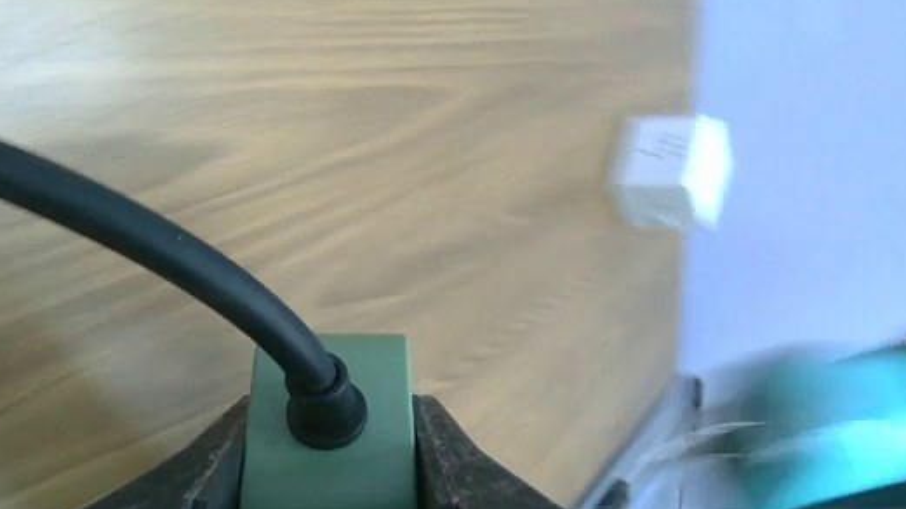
Input: Tell me how far into the scene the white adapter at (x=672, y=167) sits, measured from the camera. I need it in mm.
Output: About 469 mm.
Input: Looking at the picture, what's the actual width of the white adapter at (x=672, y=167) in mm?
Output: About 87 mm.
